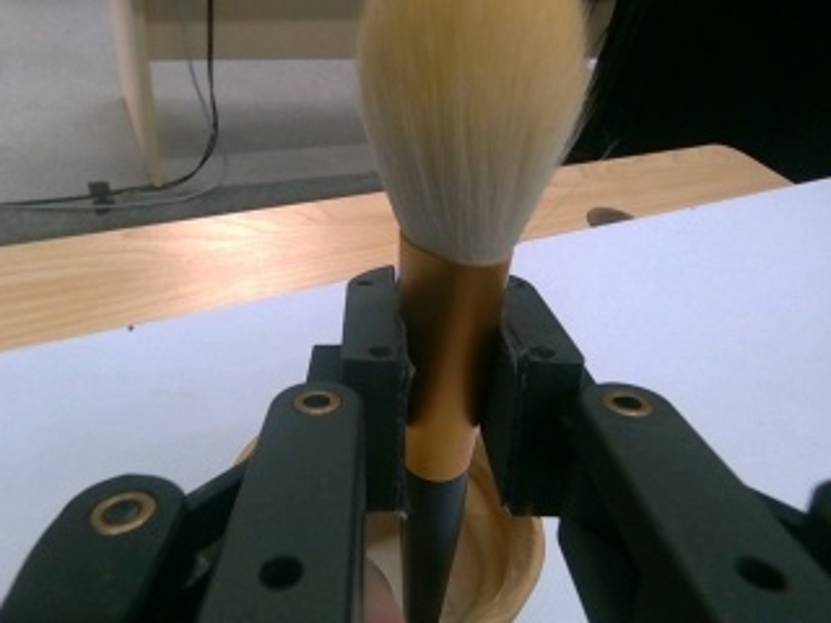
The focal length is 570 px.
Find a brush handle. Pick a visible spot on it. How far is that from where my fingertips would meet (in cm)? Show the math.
Where the fingertips would meet: at (429, 321), depth ≈ 11.2 cm
Brush handle: at (429, 525), depth ≈ 10.9 cm
Forward = object depth - fingertip depth = 10.9 - 11.2 = -0.3 cm
Right of the fingertips ≈ 0.0 cm
Down from the fingertips ≈ 3.9 cm
Distance = √(forward² + right² + down²) = √((-0.3)² + 0.0² + 3.9²) = 3.9 cm
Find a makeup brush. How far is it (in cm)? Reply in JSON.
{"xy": [473, 71], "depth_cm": 7.1}
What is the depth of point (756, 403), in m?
0.288
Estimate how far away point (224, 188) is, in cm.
162.1
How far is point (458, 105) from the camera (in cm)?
7.3
